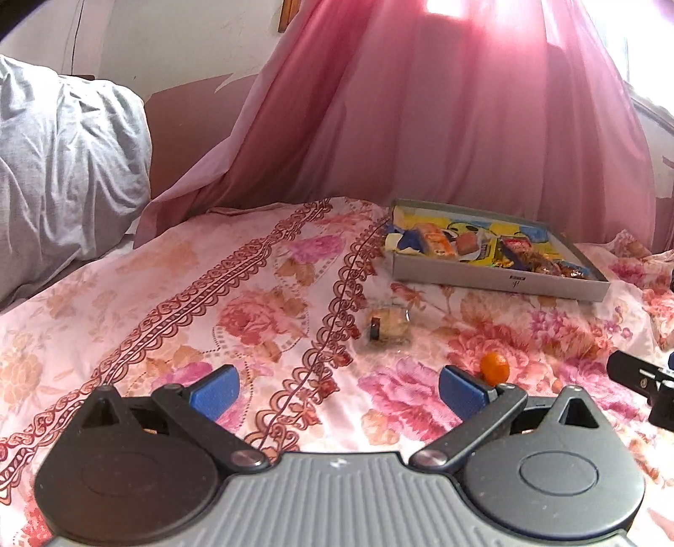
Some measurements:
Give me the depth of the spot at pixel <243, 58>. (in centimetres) 70.1 cm
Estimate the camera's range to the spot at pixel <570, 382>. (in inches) 12.0 in
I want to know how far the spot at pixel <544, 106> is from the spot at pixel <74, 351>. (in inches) 37.6 in
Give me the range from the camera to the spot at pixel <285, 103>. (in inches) 21.8 in
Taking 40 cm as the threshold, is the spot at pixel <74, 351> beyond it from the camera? nope
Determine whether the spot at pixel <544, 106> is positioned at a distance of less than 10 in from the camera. nope
